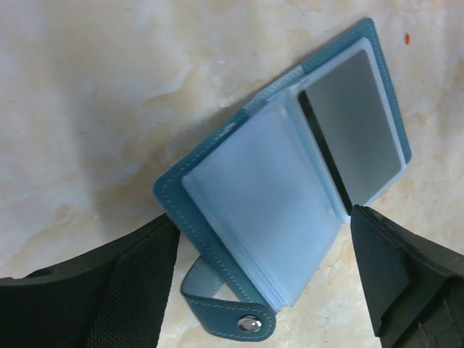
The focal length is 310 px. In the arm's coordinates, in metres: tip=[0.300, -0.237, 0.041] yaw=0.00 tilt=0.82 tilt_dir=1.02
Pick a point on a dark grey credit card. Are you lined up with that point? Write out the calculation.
Dark grey credit card: pixel (360, 127)
Going straight down, the gripper lands at: (268, 213)
Gap right in the picture ≈ 0.069 m
Gap up in the picture ≈ 0.040 m
Picture right, in the arm's axes = (cos(yaw), sin(yaw)) = (cos(0.00), sin(0.00)) = (1.000, 0.000)
Picture up, in the arm's axes = (-sin(yaw), cos(yaw)) = (0.000, 1.000)
Move = gap right · picture right + gap up · picture up = 0.069 · (1.000, 0.000) + 0.040 · (0.000, 1.000) = (0.069, 0.040) m
New position = tip + move = (0.300, -0.237) + (0.069, 0.040) = (0.369, -0.197) m
Distance to move = √(0.069² + 0.040²) = 0.080 m
Lined up (within 0.02 m)? 0.080 ≥ 0.02, so no
